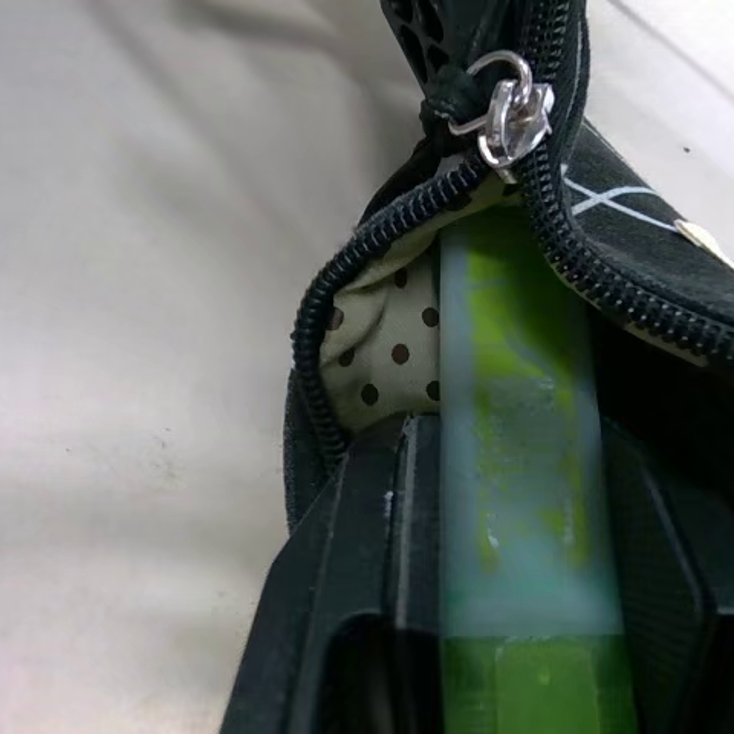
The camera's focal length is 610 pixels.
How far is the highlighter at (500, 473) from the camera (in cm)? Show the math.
Real span ≈ 2.1 cm
Endpoints: (441, 476), (602, 469)
Span in the image = √((602 − 441)² + (476 − 469)²) = 161 px
Depth = focal length × real span / span in the image = 610 × 2.1 / 161 = 8.0 cm
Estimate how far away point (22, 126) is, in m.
0.14
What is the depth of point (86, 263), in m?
0.14
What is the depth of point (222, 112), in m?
0.16
